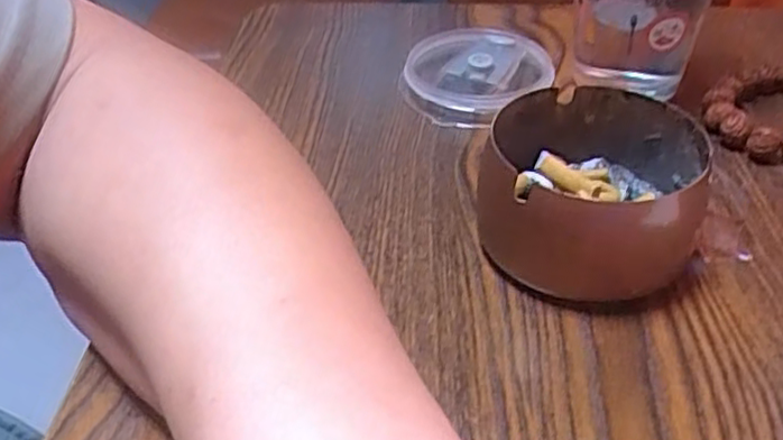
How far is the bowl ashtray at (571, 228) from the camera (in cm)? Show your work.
Opposite edges: (475, 194), (709, 194)
True size ≈ 9.5 cm
Size in pixels = 709 - 475 = 234 px
Focal length ≈ 760 px
Distance = focal length · true size / size in pixels = 760 · 9.5 / 234 = 30.9 cm
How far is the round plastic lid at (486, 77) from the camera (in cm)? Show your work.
Opposite edges: (400, 77), (555, 77)
True size ≈ 8.5 cm
Size in pixels = 555 - 400 = 155 px
Distance = focal length · true size / size in pixels = 760 · 8.5 / 155 = 41.7 cm
